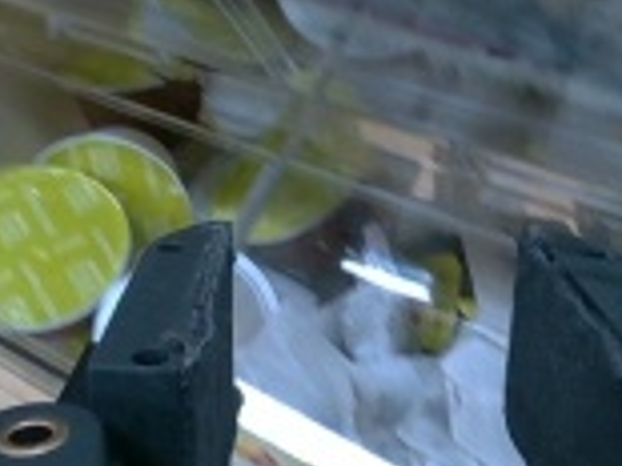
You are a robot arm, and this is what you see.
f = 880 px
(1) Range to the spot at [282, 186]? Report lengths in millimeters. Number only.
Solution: 255
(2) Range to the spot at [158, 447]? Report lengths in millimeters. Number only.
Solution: 74
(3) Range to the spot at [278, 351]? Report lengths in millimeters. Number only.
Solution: 222
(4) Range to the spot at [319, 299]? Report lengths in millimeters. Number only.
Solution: 235
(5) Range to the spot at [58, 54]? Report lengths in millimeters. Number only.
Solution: 272
